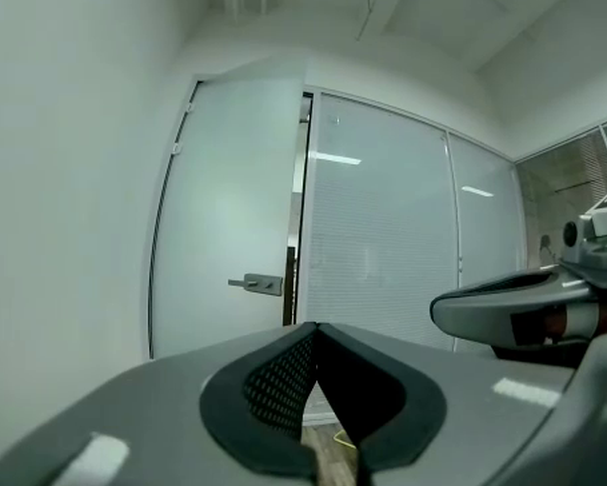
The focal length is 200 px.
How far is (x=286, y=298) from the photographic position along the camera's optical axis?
1.11m

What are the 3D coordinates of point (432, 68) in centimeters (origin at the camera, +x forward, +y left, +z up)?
(143.5, -133.7, 181.8)

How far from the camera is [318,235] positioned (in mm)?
1152

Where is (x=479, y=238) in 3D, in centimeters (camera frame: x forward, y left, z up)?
(134.0, -146.3, 2.2)

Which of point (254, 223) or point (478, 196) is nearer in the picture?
point (254, 223)

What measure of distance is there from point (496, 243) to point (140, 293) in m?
2.68

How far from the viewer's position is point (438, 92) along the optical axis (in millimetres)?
1410

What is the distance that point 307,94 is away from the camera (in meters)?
1.22

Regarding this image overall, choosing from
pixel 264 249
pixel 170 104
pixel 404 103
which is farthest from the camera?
pixel 404 103

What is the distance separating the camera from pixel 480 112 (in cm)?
150.3

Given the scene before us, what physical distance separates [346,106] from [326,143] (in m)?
0.38

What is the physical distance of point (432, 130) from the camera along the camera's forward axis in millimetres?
1362

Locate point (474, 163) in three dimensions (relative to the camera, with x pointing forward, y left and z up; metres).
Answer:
(1.411, -1.564, 0.718)

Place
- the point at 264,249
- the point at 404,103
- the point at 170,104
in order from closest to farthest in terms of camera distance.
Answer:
the point at 264,249
the point at 170,104
the point at 404,103

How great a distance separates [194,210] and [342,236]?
85.9 cm

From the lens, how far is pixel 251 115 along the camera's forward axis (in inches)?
35.66

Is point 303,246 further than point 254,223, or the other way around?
point 303,246

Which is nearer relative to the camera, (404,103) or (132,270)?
(132,270)

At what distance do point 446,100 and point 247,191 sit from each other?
6.763ft

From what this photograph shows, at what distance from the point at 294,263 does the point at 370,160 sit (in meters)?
0.84

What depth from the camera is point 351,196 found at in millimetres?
1201

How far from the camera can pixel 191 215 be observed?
3.442 ft

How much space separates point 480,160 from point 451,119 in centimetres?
49.1
